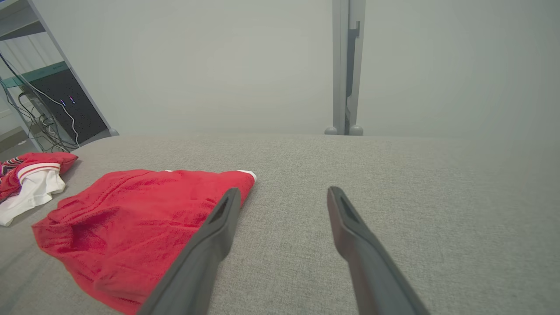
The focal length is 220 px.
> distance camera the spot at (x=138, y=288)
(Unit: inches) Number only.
6.0
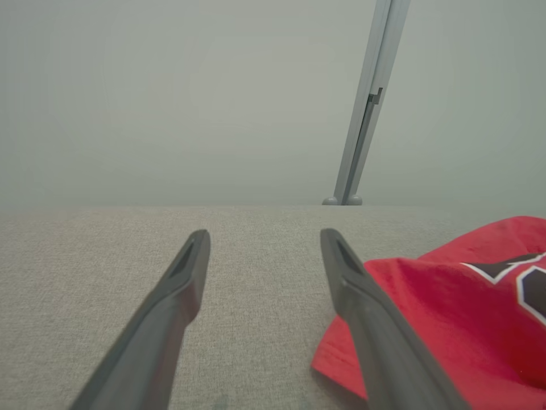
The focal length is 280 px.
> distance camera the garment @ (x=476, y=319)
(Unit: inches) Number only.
7.4
